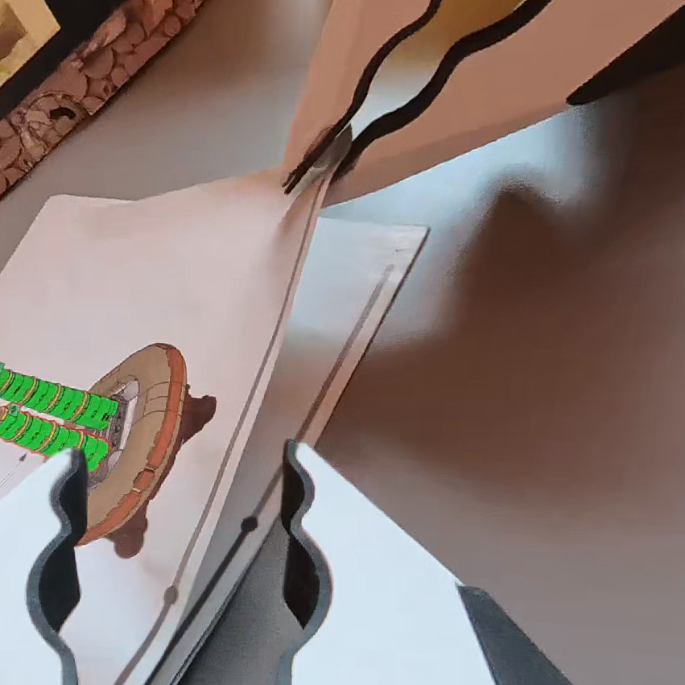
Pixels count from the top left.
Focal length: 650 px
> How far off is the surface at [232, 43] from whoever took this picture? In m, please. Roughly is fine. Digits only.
0.32
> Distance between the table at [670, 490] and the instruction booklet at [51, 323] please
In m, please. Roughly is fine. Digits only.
0.21
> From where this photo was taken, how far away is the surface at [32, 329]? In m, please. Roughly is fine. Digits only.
0.25
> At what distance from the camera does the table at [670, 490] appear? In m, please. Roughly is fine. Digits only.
0.16
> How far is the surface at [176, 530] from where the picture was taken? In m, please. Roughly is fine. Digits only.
0.17
